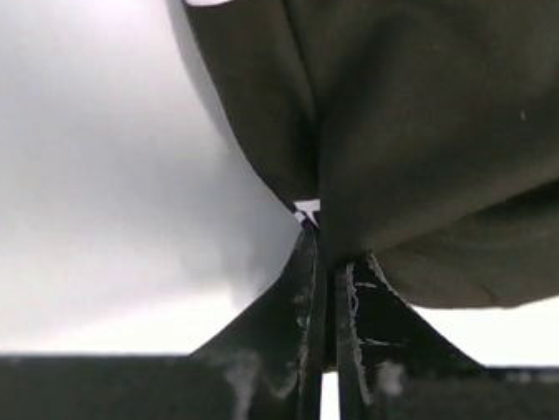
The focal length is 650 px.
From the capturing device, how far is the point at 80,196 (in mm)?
123

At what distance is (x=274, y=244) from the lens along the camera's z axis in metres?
0.146

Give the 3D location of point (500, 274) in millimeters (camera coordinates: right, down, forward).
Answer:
(52, 15, 149)

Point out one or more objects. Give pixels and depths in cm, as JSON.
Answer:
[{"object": "fabric", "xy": [500, 14], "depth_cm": 11.7}]

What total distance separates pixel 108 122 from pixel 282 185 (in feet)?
0.116

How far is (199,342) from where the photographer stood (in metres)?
0.149

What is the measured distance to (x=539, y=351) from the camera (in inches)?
7.90

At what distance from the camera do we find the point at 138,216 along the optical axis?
129 millimetres

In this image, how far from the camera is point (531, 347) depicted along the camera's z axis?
0.650 feet

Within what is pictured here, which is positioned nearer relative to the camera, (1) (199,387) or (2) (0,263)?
(1) (199,387)

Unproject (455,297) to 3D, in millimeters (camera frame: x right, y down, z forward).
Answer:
(44, 21, 159)

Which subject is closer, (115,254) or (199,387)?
(199,387)

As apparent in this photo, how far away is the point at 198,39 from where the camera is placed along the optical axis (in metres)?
0.115

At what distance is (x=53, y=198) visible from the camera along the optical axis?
12.1cm

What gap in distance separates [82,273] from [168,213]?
0.065 feet

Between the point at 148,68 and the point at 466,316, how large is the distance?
0.368 feet

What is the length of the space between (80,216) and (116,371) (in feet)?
0.308
